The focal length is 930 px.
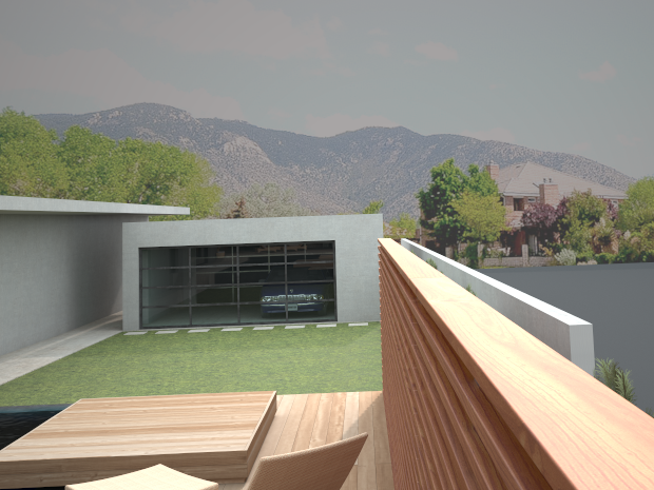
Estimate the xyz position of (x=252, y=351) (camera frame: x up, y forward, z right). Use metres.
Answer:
(-2.15, 19.83, -1.51)

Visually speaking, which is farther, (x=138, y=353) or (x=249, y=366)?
(x=138, y=353)

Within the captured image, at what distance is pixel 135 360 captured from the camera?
1918 centimetres

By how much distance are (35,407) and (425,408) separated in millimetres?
9013

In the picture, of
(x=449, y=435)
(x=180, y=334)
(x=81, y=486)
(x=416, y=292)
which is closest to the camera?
(x=449, y=435)

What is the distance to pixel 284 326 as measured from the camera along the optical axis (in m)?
24.6

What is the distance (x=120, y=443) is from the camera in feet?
26.1

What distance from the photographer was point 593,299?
3309cm

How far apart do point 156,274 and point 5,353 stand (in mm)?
4901

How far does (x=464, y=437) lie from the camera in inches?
70.3

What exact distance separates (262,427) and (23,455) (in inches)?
77.8

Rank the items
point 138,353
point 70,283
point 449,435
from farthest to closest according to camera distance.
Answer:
point 70,283 → point 138,353 → point 449,435

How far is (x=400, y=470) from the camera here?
18.5 feet

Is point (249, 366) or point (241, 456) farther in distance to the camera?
point (249, 366)

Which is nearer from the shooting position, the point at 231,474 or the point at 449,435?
the point at 449,435

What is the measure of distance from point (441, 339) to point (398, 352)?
9.41 ft

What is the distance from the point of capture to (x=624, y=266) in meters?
51.7

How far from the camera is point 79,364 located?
1909cm

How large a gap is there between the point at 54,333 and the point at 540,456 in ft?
80.1

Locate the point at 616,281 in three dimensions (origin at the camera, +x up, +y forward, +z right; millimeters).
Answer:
(-1644, 40724, 12693)

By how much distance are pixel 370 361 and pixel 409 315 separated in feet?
45.0

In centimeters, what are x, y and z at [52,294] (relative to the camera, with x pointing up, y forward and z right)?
(-118, 2413, -680)

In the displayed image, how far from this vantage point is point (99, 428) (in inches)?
338
